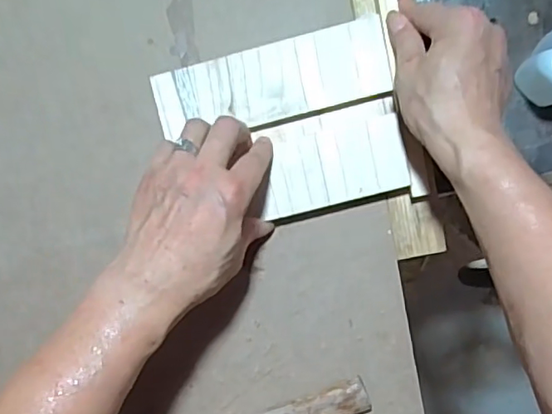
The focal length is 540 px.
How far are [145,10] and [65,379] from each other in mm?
326

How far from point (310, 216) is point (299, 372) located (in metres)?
0.139

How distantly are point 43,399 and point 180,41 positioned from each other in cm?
32.3

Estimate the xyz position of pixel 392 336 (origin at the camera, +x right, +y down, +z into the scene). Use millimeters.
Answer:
(103, 116, 462)

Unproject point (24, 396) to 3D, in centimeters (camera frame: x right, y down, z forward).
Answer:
(-15.1, 11.4, 30.7)

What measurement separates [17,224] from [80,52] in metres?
0.161

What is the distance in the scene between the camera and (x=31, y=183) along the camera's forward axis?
1.611ft

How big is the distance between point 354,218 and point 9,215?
12.18 inches

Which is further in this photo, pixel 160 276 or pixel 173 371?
pixel 173 371

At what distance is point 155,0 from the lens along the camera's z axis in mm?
499

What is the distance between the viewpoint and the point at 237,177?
1.270ft

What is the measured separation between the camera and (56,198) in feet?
1.604

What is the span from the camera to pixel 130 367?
0.331m

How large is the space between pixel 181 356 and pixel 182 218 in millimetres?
168

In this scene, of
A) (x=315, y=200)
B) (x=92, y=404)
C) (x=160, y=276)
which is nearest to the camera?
(x=92, y=404)

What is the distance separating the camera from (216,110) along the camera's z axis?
46.9cm

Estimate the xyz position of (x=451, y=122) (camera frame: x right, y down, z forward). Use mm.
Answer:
(121, -55, 385)

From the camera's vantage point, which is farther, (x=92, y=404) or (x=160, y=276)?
(x=160, y=276)

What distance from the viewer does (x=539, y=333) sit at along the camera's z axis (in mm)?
312

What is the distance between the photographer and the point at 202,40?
0.495 meters

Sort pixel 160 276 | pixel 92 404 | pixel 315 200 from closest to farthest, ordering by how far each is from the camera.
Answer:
pixel 92 404 → pixel 160 276 → pixel 315 200

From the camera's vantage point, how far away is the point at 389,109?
1.529ft
